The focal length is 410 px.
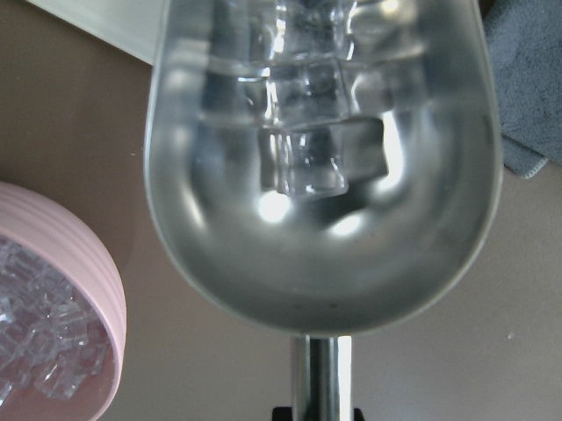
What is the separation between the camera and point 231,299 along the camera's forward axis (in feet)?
0.606

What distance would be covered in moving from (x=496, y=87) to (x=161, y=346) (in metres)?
0.338

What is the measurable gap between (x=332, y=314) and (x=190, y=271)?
0.069m

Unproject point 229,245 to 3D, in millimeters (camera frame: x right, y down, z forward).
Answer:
(-26, 18, 204)

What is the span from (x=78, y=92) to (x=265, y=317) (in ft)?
0.645

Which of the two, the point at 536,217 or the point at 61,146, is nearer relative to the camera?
the point at 61,146

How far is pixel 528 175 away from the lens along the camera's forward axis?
292mm

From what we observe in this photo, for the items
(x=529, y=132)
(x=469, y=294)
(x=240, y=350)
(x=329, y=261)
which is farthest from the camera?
(x=240, y=350)

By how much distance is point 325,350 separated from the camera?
0.151 meters

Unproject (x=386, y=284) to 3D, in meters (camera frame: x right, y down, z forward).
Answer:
(0.051, 0.037, 0.197)

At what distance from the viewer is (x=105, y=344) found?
0.948 ft

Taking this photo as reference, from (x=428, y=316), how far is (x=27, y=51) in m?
0.364

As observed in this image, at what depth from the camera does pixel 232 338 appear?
1.208 feet

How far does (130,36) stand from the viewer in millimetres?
244

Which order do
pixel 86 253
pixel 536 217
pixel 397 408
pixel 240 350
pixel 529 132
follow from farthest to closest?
pixel 397 408, pixel 240 350, pixel 536 217, pixel 529 132, pixel 86 253

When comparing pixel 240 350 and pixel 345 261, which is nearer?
pixel 345 261

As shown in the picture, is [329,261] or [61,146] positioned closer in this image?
[329,261]

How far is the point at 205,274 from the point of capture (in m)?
0.192

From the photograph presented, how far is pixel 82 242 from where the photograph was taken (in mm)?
243

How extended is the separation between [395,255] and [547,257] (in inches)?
8.21

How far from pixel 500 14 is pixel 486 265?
195 millimetres

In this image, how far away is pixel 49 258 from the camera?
208 millimetres

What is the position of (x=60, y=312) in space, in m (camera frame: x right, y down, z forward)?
(-0.153, 0.071, 0.279)
